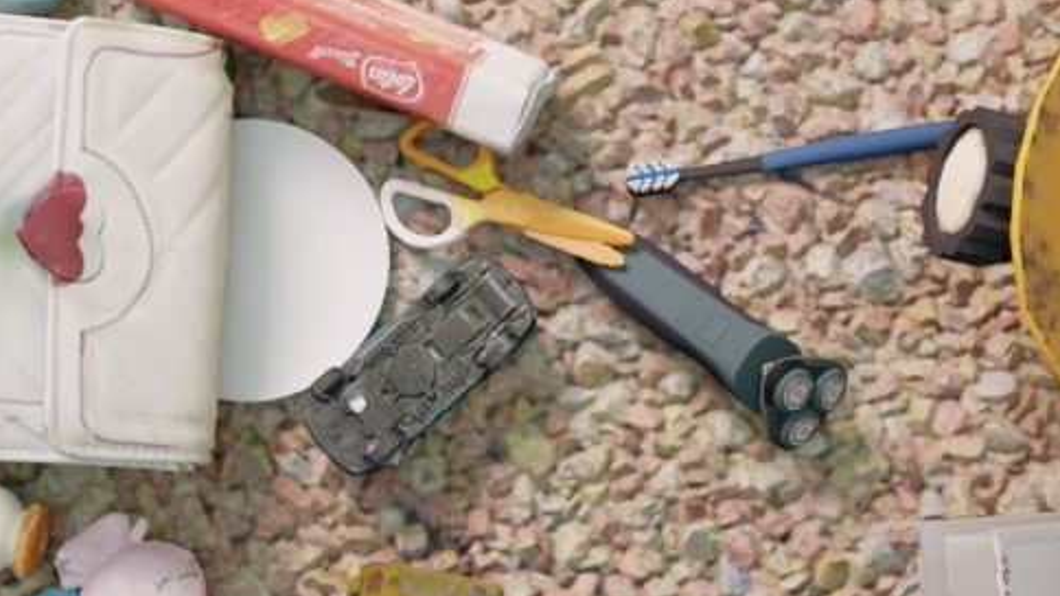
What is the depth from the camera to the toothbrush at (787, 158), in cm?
94.7
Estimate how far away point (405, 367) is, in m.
0.914
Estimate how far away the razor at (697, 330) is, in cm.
93.2
